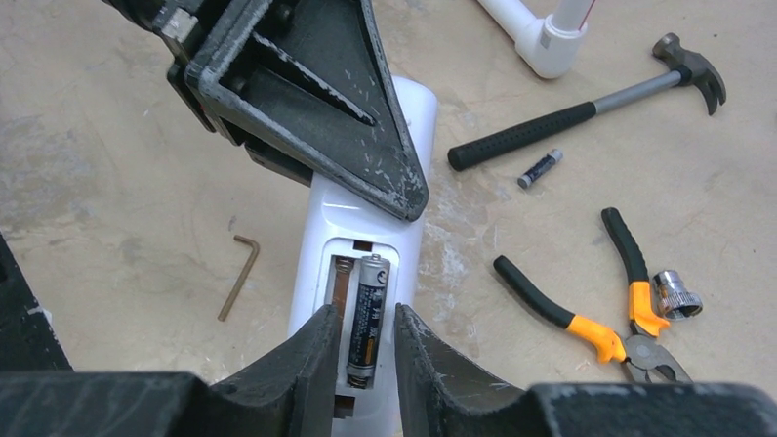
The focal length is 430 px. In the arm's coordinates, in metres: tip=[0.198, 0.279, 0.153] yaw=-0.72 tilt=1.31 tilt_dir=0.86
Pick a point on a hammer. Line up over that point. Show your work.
Hammer: at (692, 68)
Going straight down, the gripper lands at: (366, 318)
Gap right in the image ≈ 0.270 m
Gap up in the image ≈ 0.246 m
Image right, in the arm's axes = (cos(yaw), sin(yaw)) = (cos(-0.72), sin(-0.72)) = (0.752, -0.659)
Image up, in the arm's axes = (-sin(yaw), cos(yaw)) = (0.659, 0.752)
Move = gap right × image right + gap up × image up = 0.270 × (0.752, -0.659) + 0.246 × (0.659, 0.752) = (0.365, 0.007) m
New position = tip + move = (0.198, 0.279) + (0.365, 0.007) = (0.563, 0.286) m
Length of the move = √(0.365² + 0.007²) = 0.365 m
Lined up already (within 0.02 m)? 0.365 ≥ 0.02, so no
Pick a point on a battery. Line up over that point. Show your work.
Battery: at (364, 341)
Going straight down, the gripper lands at: (366, 318)
Gap right in the image ≈ 0.000 m
Gap up in the image ≈ -0.007 m
Image right, in the arm's axes = (cos(yaw), sin(yaw)) = (cos(-0.72), sin(-0.72)) = (0.752, -0.659)
Image up, in the arm's axes = (-sin(yaw), cos(yaw)) = (0.659, 0.752)
Move = gap right × image right + gap up × image up = 0.000 × (0.752, -0.659) + (-0.007) × (0.659, 0.752) = (-0.005, -0.005) m
New position = tip + move = (0.198, 0.279) + (-0.005, -0.005) = (0.193, 0.274) m
Length of the move = √((-0.005)² + (-0.005)²) = 0.007 m
Lined up already (within 0.02 m)? 0.007 < 0.02, so yes
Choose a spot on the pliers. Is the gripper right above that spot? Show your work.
Pliers: at (637, 352)
Going straight down, the gripper lands at: (366, 318)
Gap right in the image ≈ 0.160 m
Gap up in the image ≈ 0.014 m (measured parallel to the ground, though from here the point appears below the landing spot)
Image right, in the arm's axes = (cos(yaw), sin(yaw)) = (cos(-0.72), sin(-0.72)) = (0.752, -0.659)
Image up, in the arm's axes = (-sin(yaw), cos(yaw)) = (0.659, 0.752)
Move = gap right × image right + gap up × image up = 0.160 × (0.752, -0.659) + 0.014 × (0.659, 0.752) = (0.130, -0.095) m
New position = tip + move = (0.198, 0.279) + (0.130, -0.095) = (0.328, 0.184) m
Length of the move = √(0.130² + (-0.095)²) = 0.161 m
Lined up (within 0.02 m)? 0.161 ≥ 0.02, so no
